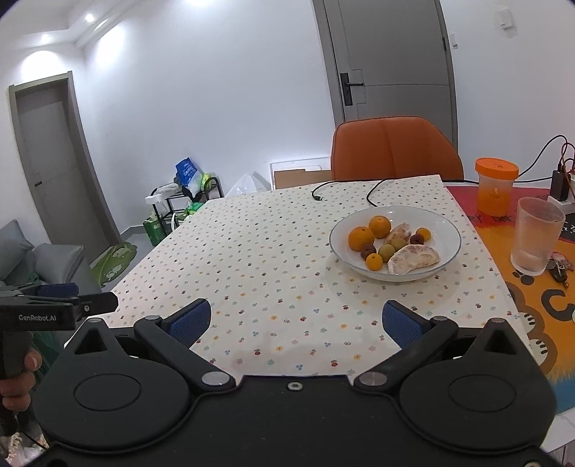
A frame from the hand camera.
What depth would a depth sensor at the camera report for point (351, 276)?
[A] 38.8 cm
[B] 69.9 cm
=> [A]
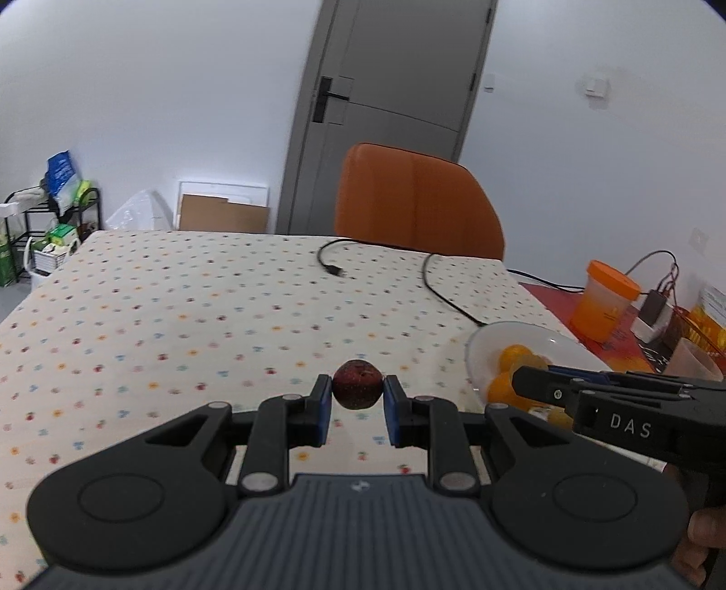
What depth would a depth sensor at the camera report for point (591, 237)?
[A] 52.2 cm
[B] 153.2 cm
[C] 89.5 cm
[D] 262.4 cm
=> [C]
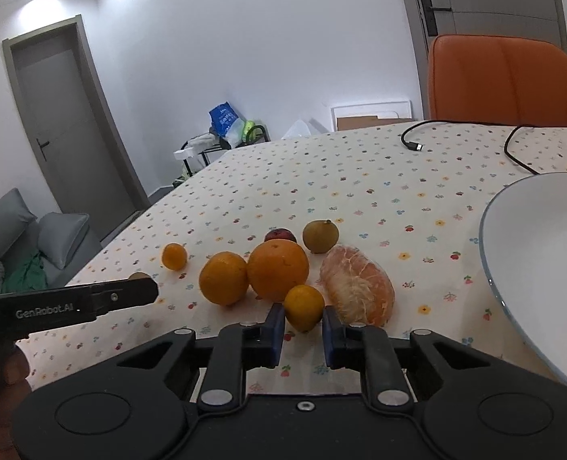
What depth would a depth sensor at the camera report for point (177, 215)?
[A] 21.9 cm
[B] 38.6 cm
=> [B]
